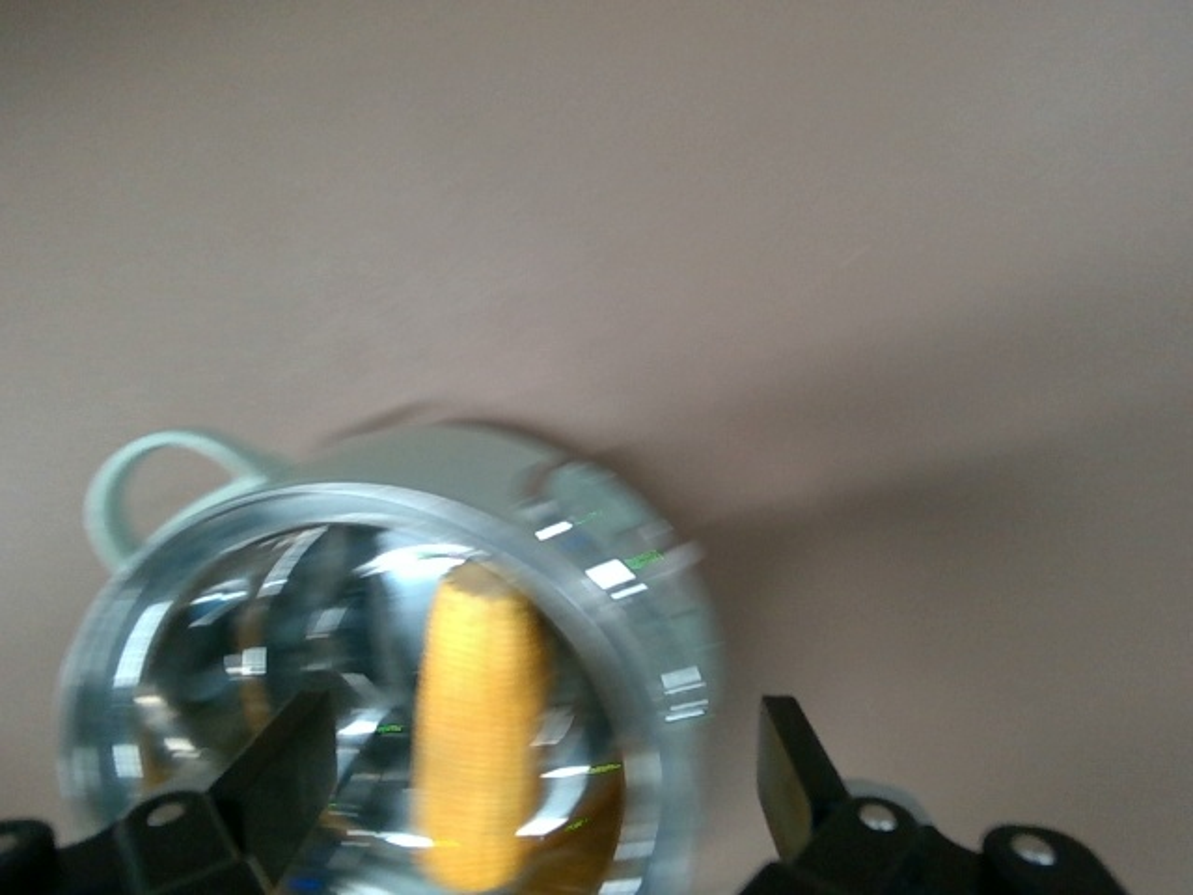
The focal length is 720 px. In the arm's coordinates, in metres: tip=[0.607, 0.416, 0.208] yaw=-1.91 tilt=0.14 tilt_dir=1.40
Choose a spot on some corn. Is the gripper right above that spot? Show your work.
Corn: pixel (478, 720)
Where the gripper would land: (602, 585)
Offset right in the image ≈ -0.048 m
Offset up in the image ≈ -0.054 m
Image right, in the arm's axes = (cos(yaw), sin(yaw)) = (cos(-1.91), sin(-1.91)) = (-0.333, -0.943)
Image up, in the arm's axes = (-sin(yaw), cos(yaw)) = (0.943, -0.333)
Move = offset right · image right + offset up · image up = -0.048 · (-0.333, -0.943) + (-0.054) · (0.943, -0.333) = (-0.035, 0.063) m
Goal = tip + move = (0.607, 0.416) + (-0.035, 0.063) = (0.572, 0.479) m
Distance to move = √((-0.035)² + 0.063²) = 0.072 m
Lined up (within 0.02 m)? 0.072 ≥ 0.02, so no
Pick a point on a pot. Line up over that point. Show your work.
Pot: pixel (642, 590)
Where the gripper would land: (602, 585)
Offset right in the image ≈ 0.012 m
Offset up in the image ≈ -0.010 m
Image right, in the arm's axes = (cos(yaw), sin(yaw)) = (cos(-1.91), sin(-1.91)) = (-0.333, -0.943)
Image up, in the arm's axes = (-sin(yaw), cos(yaw)) = (0.943, -0.333)
Move = offset right · image right + offset up · image up = 0.012 · (-0.333, -0.943) + (-0.010) · (0.943, -0.333) = (-0.013, -0.008) m
Goal = tip + move = (0.607, 0.416) + (-0.013, -0.008) = (0.594, 0.408) m
Distance to move = √((-0.013)² + (-0.008)²) = 0.015 m
Already lined up (within 0.02 m)? 0.015 < 0.02, so yes
